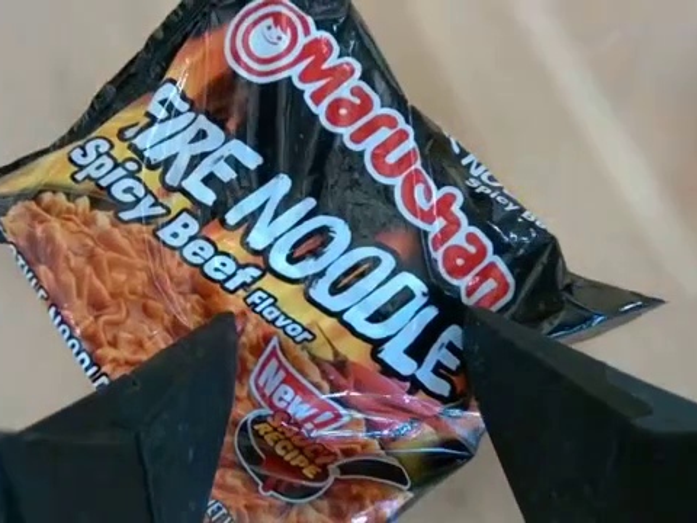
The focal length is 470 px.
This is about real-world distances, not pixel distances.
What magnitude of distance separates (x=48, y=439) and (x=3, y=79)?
6.39 inches

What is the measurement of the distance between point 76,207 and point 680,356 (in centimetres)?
16.2

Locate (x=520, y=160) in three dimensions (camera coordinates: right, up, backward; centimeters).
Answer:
(5.2, 3.1, -15.0)

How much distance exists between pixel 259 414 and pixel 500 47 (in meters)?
0.137

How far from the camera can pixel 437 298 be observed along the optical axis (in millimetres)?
103

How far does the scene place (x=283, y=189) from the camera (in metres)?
0.102

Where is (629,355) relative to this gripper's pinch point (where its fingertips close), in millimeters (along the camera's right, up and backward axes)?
(78, -8, -28)

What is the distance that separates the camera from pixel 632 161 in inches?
5.96

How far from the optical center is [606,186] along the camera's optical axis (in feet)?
0.489

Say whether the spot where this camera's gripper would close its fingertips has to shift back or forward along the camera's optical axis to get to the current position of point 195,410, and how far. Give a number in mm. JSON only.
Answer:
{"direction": "back", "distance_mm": 37}

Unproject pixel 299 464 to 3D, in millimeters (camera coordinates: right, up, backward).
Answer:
(-11, -44, -102)

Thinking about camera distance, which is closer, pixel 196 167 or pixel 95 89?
pixel 196 167

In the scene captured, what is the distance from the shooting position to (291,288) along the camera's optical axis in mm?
100

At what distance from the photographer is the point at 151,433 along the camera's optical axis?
5.8 centimetres

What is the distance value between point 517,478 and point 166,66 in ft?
0.384

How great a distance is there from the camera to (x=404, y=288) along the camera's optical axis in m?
0.102

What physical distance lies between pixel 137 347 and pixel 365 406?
0.167 feet

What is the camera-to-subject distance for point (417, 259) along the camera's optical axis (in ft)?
0.339

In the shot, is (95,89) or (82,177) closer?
(82,177)

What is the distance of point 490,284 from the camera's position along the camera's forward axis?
0.106 m

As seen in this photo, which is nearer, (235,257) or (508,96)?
(235,257)

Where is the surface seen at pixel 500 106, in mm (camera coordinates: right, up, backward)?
(47, 49, -154)

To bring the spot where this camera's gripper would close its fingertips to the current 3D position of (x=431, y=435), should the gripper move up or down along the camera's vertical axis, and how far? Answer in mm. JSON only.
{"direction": "down", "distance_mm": 19}

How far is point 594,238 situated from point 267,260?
100 mm

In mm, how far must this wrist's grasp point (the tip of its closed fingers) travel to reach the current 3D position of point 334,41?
70
